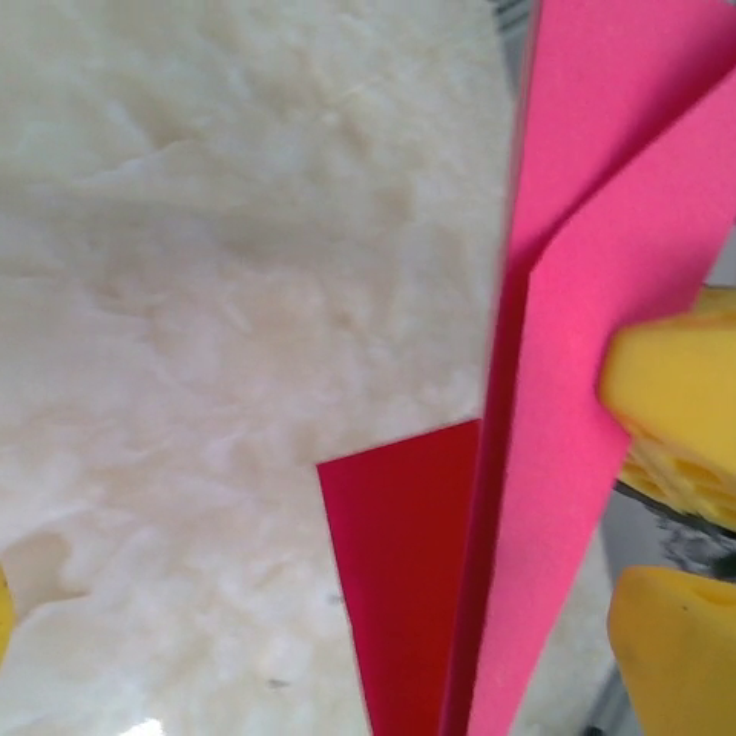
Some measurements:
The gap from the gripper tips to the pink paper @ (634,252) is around 8.4 cm.
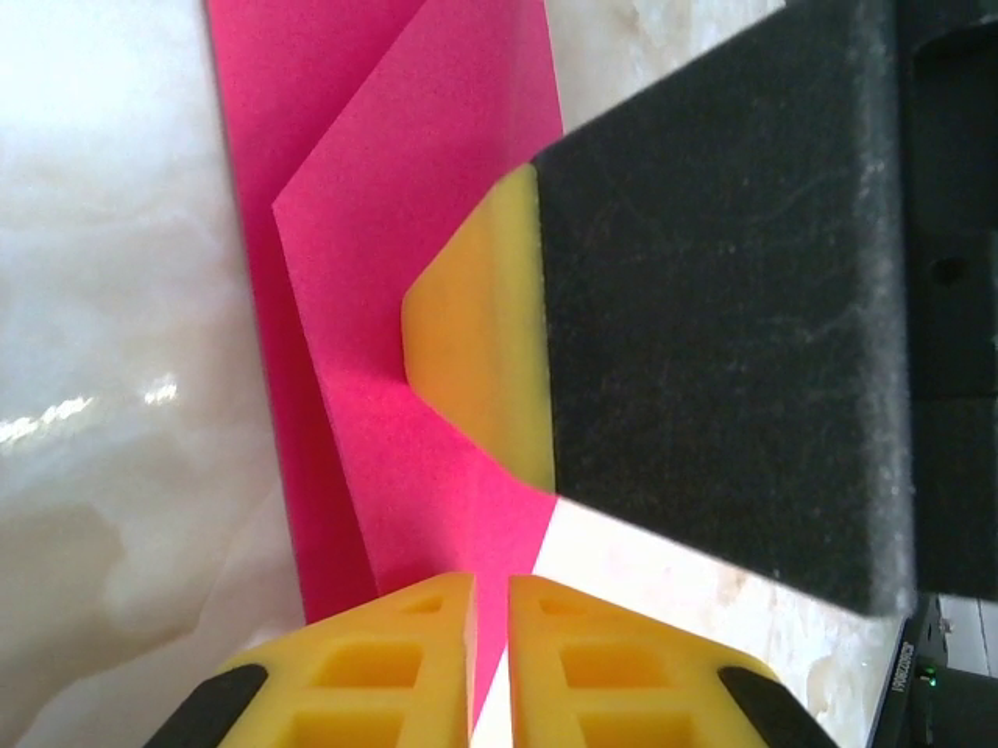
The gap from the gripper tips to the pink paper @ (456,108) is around 10.4 cm.
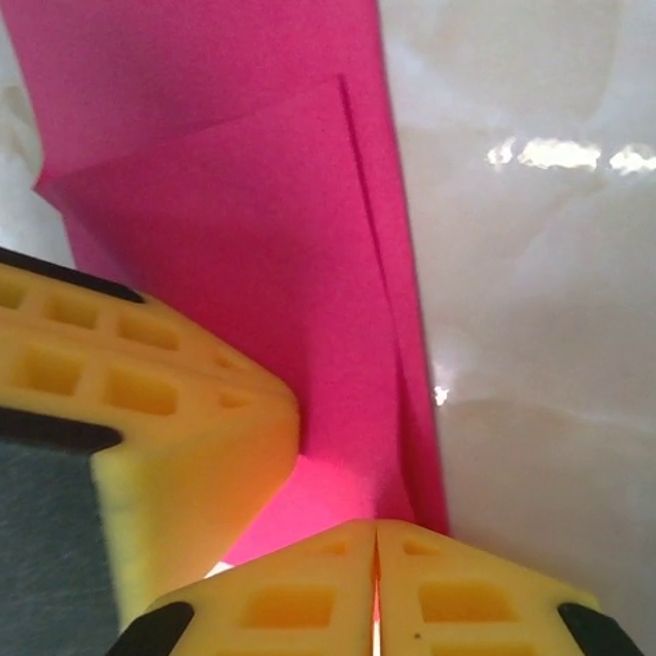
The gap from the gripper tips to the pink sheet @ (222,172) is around 6.8 cm.
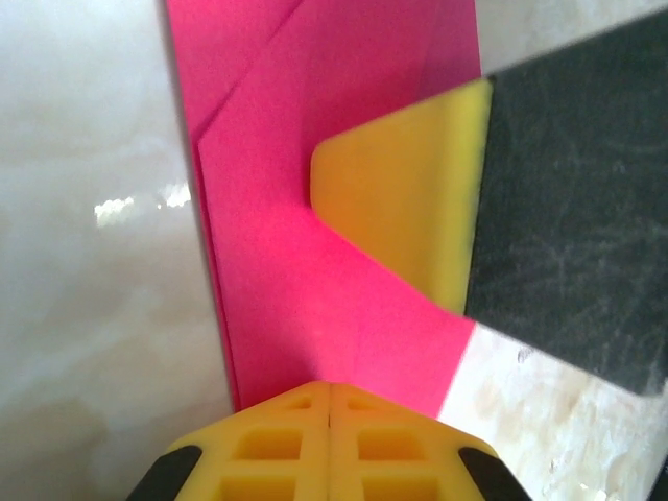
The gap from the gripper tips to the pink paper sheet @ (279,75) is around 7.2 cm.
